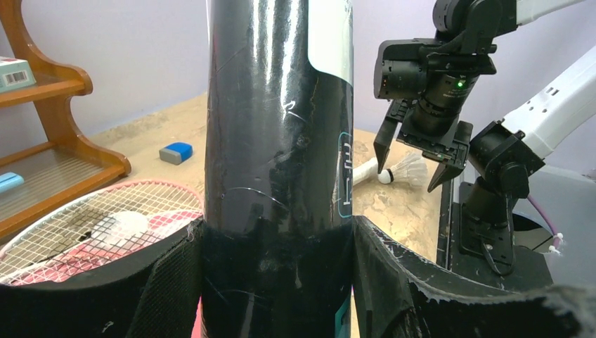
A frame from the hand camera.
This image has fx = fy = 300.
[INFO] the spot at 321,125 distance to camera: 11 cm.
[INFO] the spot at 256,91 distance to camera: 11 cm.
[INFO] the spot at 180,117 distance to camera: 75 cm.
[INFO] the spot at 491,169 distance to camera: 41 cm.
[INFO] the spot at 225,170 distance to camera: 11 cm.
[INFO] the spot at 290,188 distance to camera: 11 cm.
